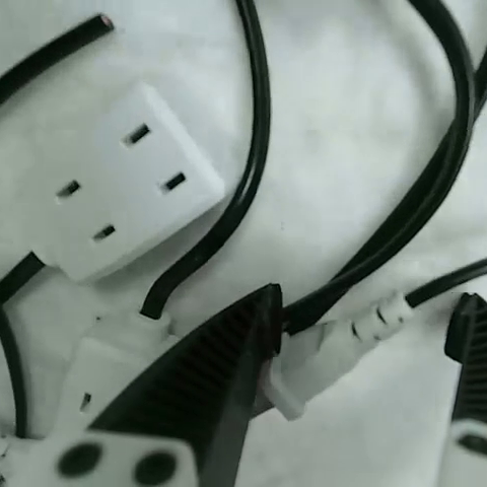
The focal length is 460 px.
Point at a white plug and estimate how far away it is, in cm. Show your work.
Position in the image: (139, 180)
Edges: (77, 147), (152, 247)
Span in pixels = √((152 - 77)² + (247 - 147)²) = 125 px
True span ≈ 2.7 cm
Depth = focal length · true span / span in pixels = 460 · 2.7 / 125 = 9.9 cm
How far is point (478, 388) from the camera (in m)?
0.09
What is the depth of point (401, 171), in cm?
11.3
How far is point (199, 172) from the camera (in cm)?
10.0
